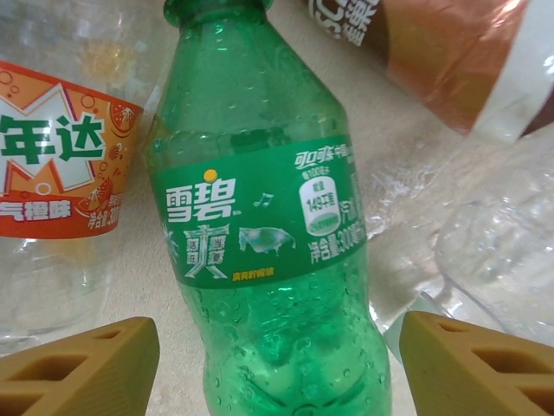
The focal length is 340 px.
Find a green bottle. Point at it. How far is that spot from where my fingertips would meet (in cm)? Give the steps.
Where the fingertips would meet: at (276, 329), depth ≈ 9.4 cm
Green bottle: at (251, 158), depth ≈ 7.7 cm
Ahead = object depth - fingertip depth = 7.7 - 9.4 = -1.7 cm
Right of the fingertips ≈ -0.6 cm
Down from the fingertips ≈ -4.5 cm
Total distance = √(ahead² + right² + down²) = √((-1.7)² + (-0.6)² + (-4.5)²) = 4.8 cm
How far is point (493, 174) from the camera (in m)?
0.139
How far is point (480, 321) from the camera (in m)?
0.148
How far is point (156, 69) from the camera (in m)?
0.131
